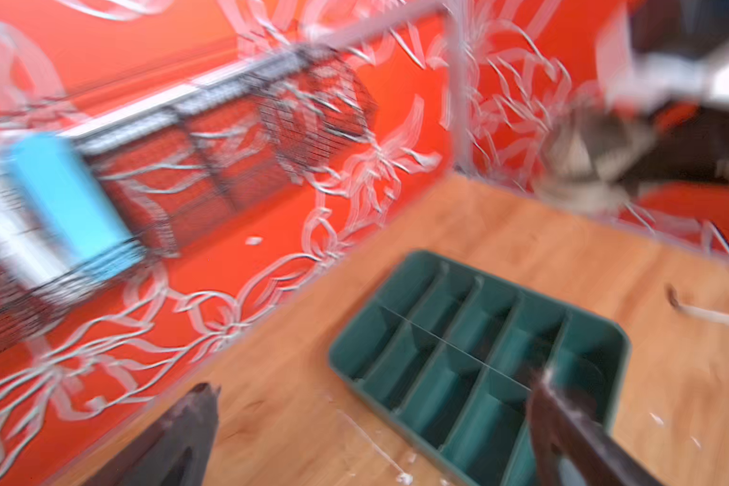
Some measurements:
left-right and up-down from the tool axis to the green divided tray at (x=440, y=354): right: 107 millimeters, down: 274 millimeters
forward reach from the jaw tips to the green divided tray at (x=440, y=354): 257 millimeters
